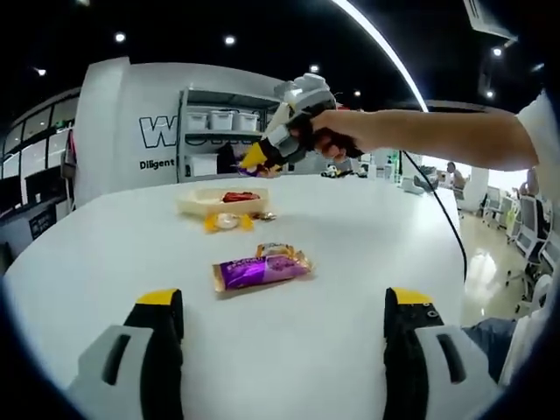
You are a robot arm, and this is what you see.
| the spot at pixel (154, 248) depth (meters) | 0.198 |
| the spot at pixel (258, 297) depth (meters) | 0.136 |
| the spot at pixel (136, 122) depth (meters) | 1.688 |
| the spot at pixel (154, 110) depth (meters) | 1.826 |
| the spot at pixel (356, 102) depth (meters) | 3.946 |
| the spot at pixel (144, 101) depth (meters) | 1.682 |
